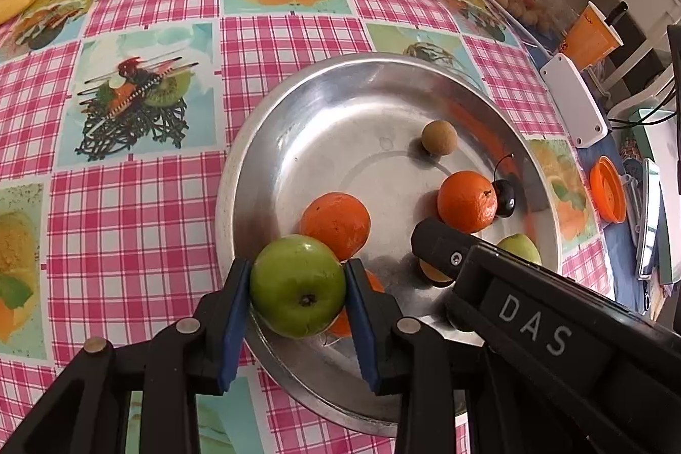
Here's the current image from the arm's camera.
**Please work out how wide the green fruit at pixel (296, 275) is. Use millimetres.**
34 mm

**How far off is the metal bowl from whoever took this picture, in millimetres?**
203 mm

**How far is the metal bowl at pixel (345, 122) away from the green fruit at pixel (296, 275), in millimetres?**
129 mm

